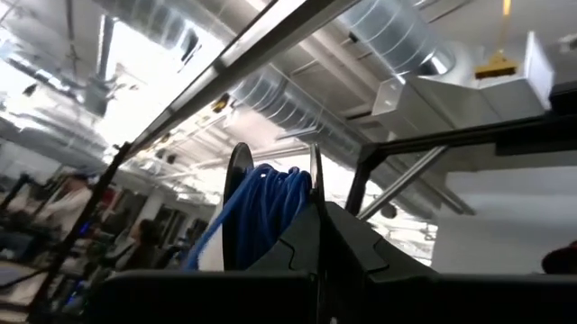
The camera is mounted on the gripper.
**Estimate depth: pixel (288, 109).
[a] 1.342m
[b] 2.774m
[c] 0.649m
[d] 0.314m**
[b] 2.774m

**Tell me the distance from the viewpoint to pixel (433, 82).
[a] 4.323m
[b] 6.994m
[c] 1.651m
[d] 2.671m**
[c] 1.651m

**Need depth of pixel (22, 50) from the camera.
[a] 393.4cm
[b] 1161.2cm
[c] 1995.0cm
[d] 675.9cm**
[a] 393.4cm

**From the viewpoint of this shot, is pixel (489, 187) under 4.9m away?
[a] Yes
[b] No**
[a] Yes

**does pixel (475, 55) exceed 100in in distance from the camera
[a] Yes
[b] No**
[b] No

